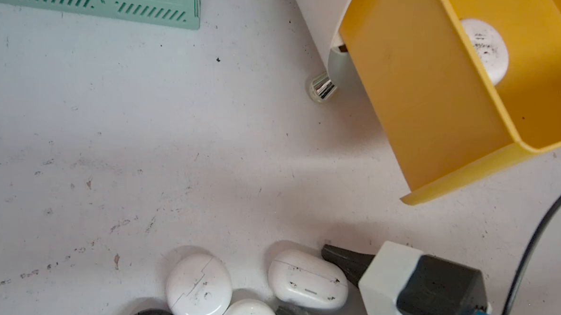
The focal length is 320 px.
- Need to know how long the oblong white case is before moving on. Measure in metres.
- 0.066m.
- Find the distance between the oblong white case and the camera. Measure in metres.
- 0.247m.
